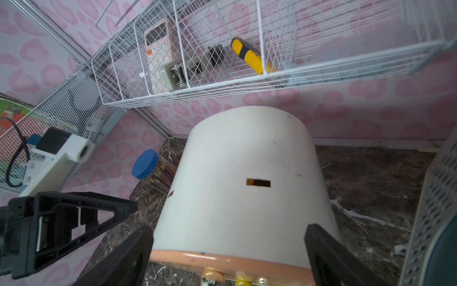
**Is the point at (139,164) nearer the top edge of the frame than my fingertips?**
yes

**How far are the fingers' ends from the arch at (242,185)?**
6.0 cm

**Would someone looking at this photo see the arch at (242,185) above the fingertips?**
yes

